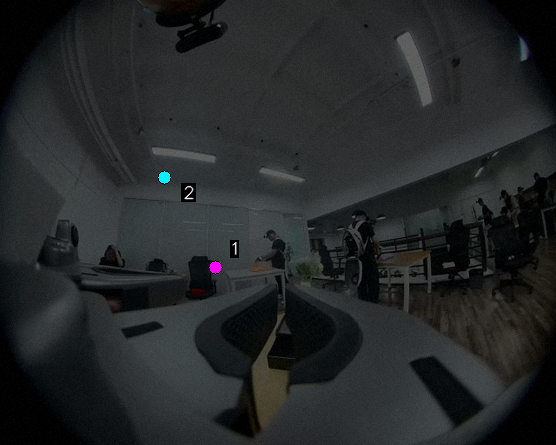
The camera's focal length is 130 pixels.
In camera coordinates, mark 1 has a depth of 2.71 m.
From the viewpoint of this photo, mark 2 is 2.50 m away.
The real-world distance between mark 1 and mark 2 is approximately 2.50 m.
